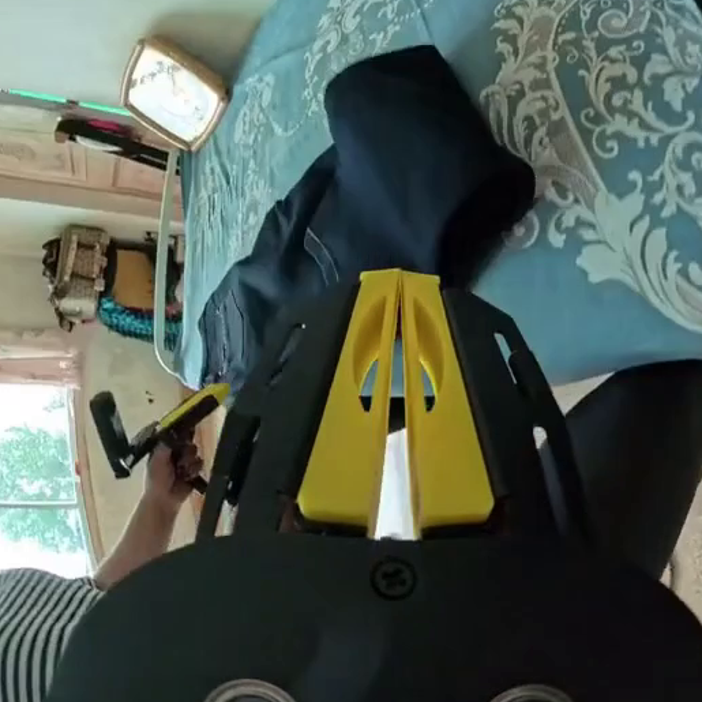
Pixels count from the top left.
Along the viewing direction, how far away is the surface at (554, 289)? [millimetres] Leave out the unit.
231
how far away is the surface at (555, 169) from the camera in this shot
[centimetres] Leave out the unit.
22.4
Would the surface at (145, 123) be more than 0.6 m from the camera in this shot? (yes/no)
yes
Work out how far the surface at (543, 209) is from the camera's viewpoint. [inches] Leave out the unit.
9.2
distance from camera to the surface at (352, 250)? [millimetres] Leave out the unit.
410
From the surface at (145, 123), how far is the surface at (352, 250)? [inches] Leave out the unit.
44.7
